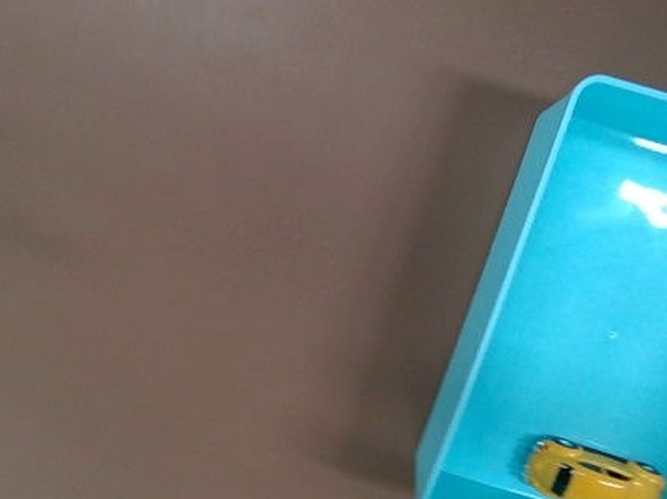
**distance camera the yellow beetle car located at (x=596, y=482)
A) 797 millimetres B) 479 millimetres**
B)

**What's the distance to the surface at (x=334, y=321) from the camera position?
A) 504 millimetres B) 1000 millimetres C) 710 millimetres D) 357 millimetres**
A)

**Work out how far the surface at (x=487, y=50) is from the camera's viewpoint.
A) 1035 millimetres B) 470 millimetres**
B)

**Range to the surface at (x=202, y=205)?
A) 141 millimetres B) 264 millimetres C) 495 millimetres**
C)

